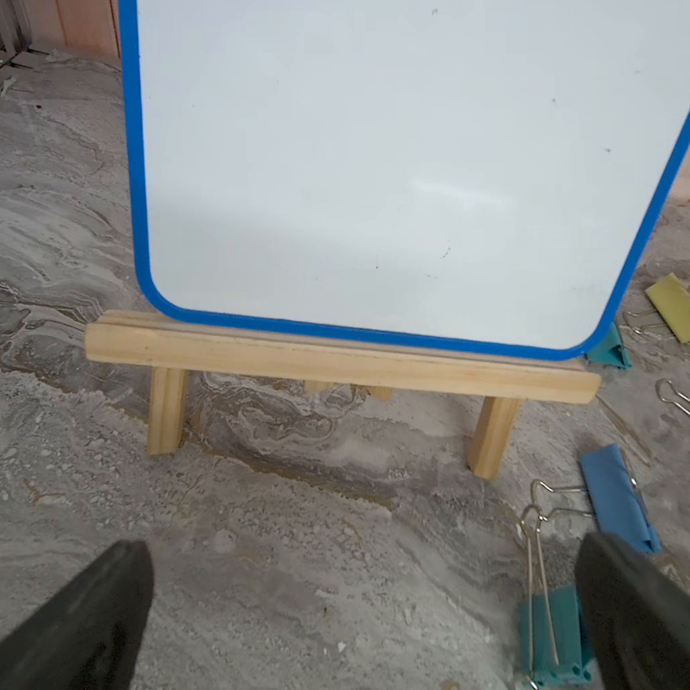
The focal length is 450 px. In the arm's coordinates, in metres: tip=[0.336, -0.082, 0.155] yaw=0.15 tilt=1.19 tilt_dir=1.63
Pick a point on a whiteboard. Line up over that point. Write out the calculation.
Whiteboard: at (423, 68)
Going straight down, the gripper lands at: (299, 636)
Gap right in the image ≈ 0.014 m
Gap up in the image ≈ 0.135 m
Image right, in the arm's axes = (cos(yaw), sin(yaw)) = (cos(0.15), sin(0.15)) = (0.989, 0.149)
Image up, in the arm's axes = (-sin(yaw), cos(yaw)) = (-0.149, 0.989)
Move = gap right * image right + gap up * image up = 0.014 * (0.989, 0.149) + 0.135 * (-0.149, 0.989) = (-0.006, 0.136) m
Target = tip + move = (0.336, -0.082) + (-0.006, 0.136) = (0.330, 0.054) m
Distance to move = sqrt((-0.006)^2 + 0.136^2) = 0.136 m
Already lined up (within 0.02 m)? 0.136 >= 0.02, so no
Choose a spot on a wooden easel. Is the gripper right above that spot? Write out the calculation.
Wooden easel: at (131, 337)
Going straight down, the gripper lands at: (299, 636)
Gap right in the image ≈ -0.081 m
Gap up in the image ≈ 0.081 m
Image right, in the arm's axes = (cos(yaw), sin(yaw)) = (cos(0.15), sin(0.15)) = (0.989, 0.149)
Image up, in the arm's axes = (-sin(yaw), cos(yaw)) = (-0.149, 0.989)
Move = gap right * image right + gap up * image up = -0.081 * (0.989, 0.149) + 0.081 * (-0.149, 0.989) = (-0.092, 0.068) m
Target = tip + move = (0.336, -0.082) + (-0.092, 0.068) = (0.244, -0.014) m
Distance to move = sqrt((-0.092)^2 + 0.068^2) = 0.114 m
Lined up (within 0.02 m)? 0.114 >= 0.02, so no
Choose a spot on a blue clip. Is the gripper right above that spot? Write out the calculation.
Blue clip: at (612, 489)
Going straight down, the gripper lands at: (299, 636)
Gap right in the image ≈ 0.172 m
Gap up in the image ≈ 0.065 m
Image right, in the arm's axes = (cos(yaw), sin(yaw)) = (cos(0.15), sin(0.15)) = (0.989, 0.149)
Image up, in the arm's axes = (-sin(yaw), cos(yaw)) = (-0.149, 0.989)
Move = gap right * image right + gap up * image up = 0.172 * (0.989, 0.149) + 0.065 * (-0.149, 0.989) = (0.160, 0.090) m
Target = tip + move = (0.336, -0.082) + (0.160, 0.090) = (0.496, 0.008) m
Distance to move = sqrt(0.160^2 + 0.090^2) = 0.184 m
Lined up (within 0.02 m)? 0.184 >= 0.02, so no
